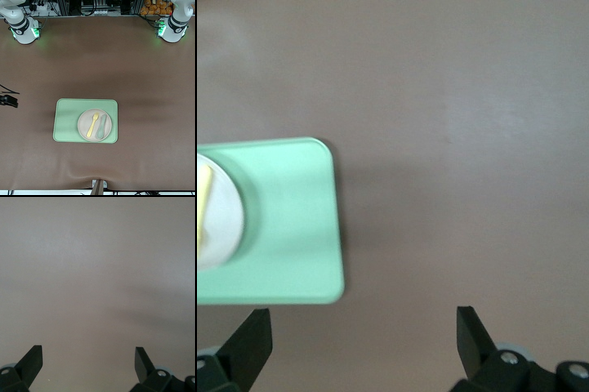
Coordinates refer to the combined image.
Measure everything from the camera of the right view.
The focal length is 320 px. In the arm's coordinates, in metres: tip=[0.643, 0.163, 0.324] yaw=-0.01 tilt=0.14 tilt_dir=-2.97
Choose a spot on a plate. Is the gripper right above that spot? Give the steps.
Plate: pixel (226, 214)
Going straight down, the gripper lands at: (406, 206)
Offset right in the picture ≈ -0.291 m
Offset up in the picture ≈ -0.015 m
Picture right, in the arm's axes = (cos(yaw), sin(yaw)) = (cos(-0.01), sin(-0.01)) = (1.000, -0.010)
Picture up, in the arm's axes = (-sin(yaw), cos(yaw)) = (0.010, 1.000)
Move = offset right × picture right + offset up × picture up = -0.291 × (1.000, -0.010) + (-0.015) × (0.010, 1.000) = (-0.291, -0.012) m
New position = tip + move = (0.643, 0.163) + (-0.291, -0.012) = (0.352, 0.151) m
Length of the move = √((-0.291)² + (-0.012)²) = 0.291 m
Lined up (within 0.02 m)? 0.291 ≥ 0.02, so no
